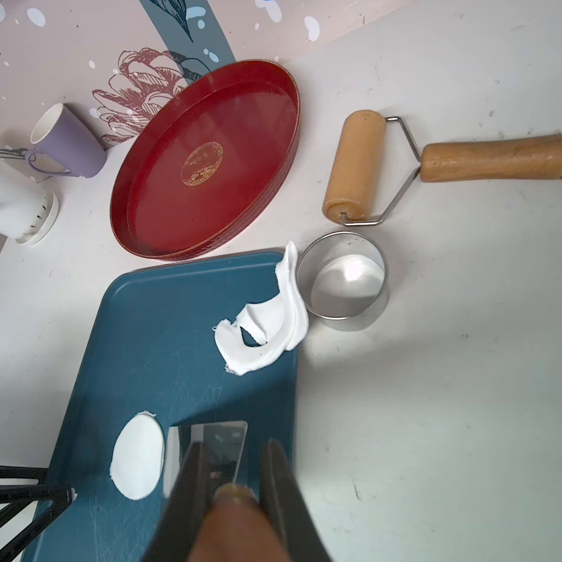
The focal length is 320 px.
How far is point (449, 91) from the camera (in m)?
0.298
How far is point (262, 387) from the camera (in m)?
0.265
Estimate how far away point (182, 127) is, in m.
0.507
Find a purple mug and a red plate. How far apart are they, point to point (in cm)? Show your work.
Purple mug: pixel (63, 139), depth ≈ 53.2 cm
Red plate: pixel (207, 165), depth ≈ 43.6 cm
Difference across the image ≈ 26.2 cm
Depth difference = 53.2 − 43.6 = 9.6 cm
Total distance = √(difference across the image² + depth difference²) = √(26.2² + 9.6²) = 27.9 cm
